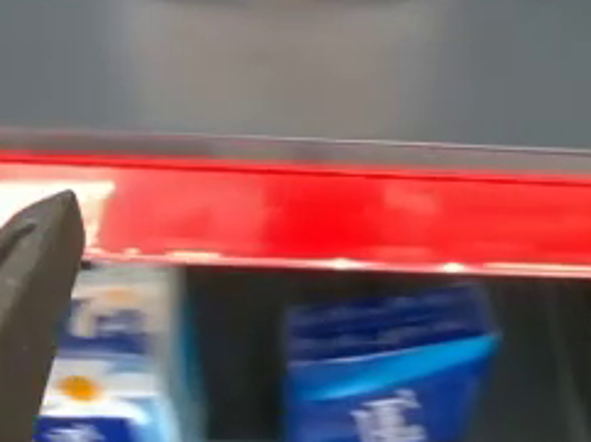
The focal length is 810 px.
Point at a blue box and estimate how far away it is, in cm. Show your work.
Location: (388, 357)
Endpoints: (287, 388), (488, 359)
Span in the image = √((488 − 287)² + (388 − 359)²) = 203 px
Physical span ≈ 14.2 cm
Distance from the camera = focal length × physical span / span in the image = 810 × 14.2 / 203 = 56.7 cm
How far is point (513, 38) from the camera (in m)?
0.322
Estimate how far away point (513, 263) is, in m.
0.298
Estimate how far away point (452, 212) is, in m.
0.289
